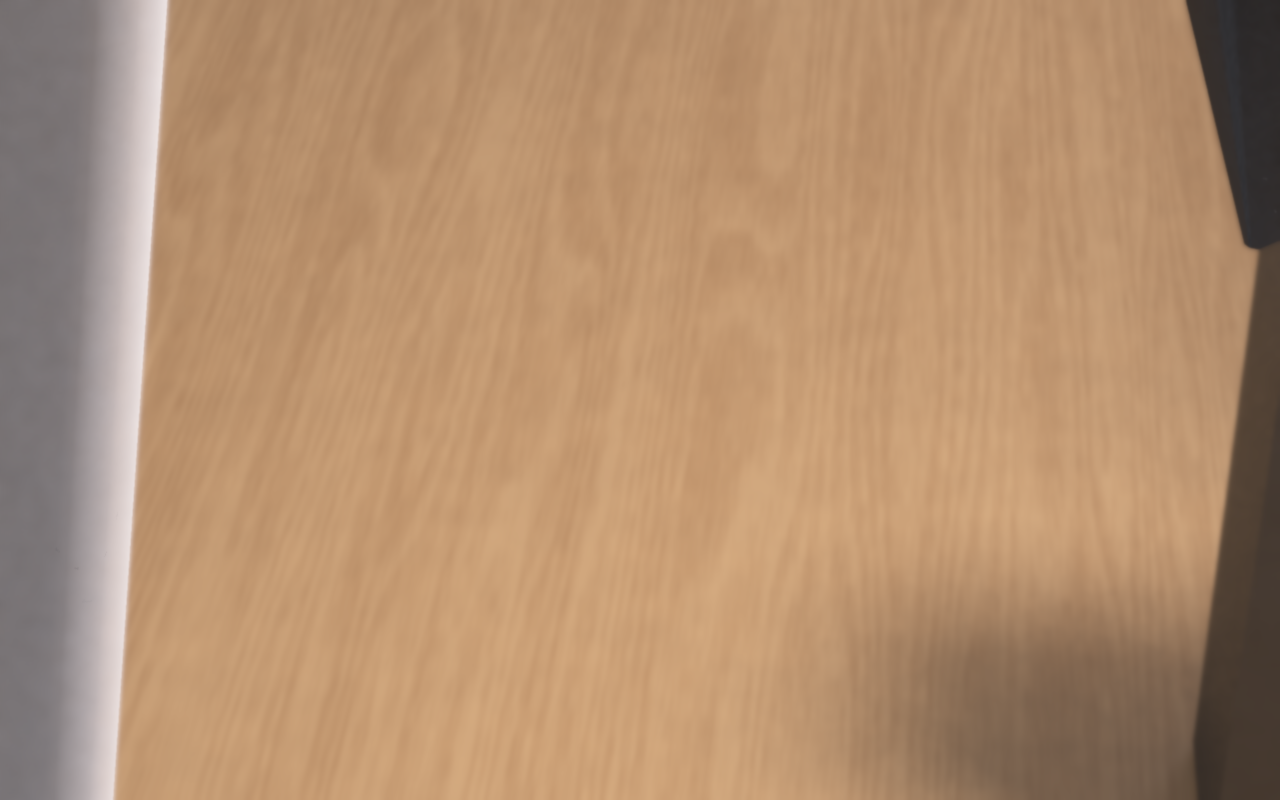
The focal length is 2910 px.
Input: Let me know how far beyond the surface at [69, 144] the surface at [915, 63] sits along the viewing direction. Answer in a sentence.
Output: Along the viewing axis, the surface at [915, 63] lies beyond the surface at [69, 144] by 2.52m.
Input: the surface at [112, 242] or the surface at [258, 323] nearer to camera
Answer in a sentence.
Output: Of the surface at [112, 242] and the surface at [258, 323], the one in front from the camera's view is the surface at [112, 242].
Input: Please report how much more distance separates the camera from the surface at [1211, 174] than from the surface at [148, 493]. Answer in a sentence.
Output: Depth-wise, the surface at [1211, 174] exceeds the surface at [148, 493] by 0.38m.
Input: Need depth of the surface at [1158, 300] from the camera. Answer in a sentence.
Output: From the lens, the surface at [1158, 300] is about 2.60m away.
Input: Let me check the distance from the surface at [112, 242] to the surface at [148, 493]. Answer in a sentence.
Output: A string stretched from the surface at [112, 242] to the surface at [148, 493] would measure 1.98m.
